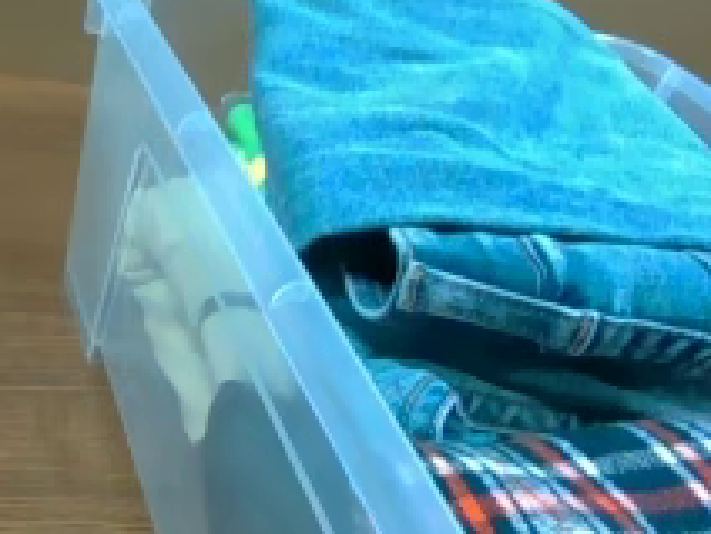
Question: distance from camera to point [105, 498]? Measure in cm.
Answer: Approx. 35.0 cm

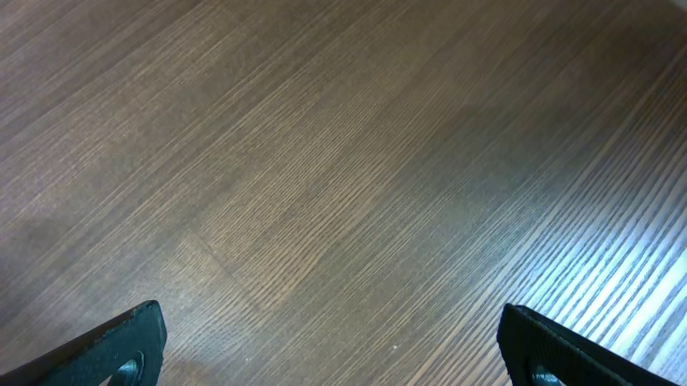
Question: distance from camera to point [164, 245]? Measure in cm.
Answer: Approx. 29.5 cm

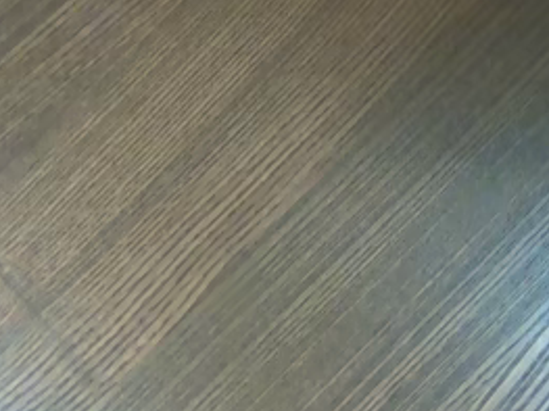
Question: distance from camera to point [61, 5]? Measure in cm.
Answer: Approx. 30.9 cm

